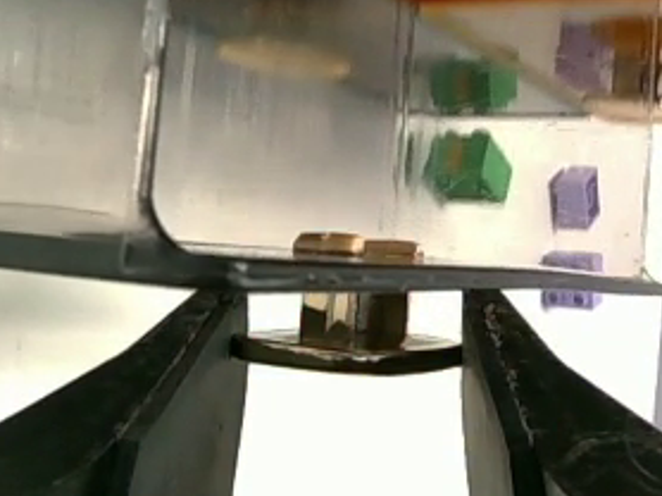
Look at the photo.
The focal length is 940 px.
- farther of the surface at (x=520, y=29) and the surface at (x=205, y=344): the surface at (x=520, y=29)
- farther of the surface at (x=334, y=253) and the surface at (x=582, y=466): the surface at (x=334, y=253)
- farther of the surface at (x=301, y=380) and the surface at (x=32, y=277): the surface at (x=301, y=380)
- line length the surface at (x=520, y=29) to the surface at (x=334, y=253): 5.1 in
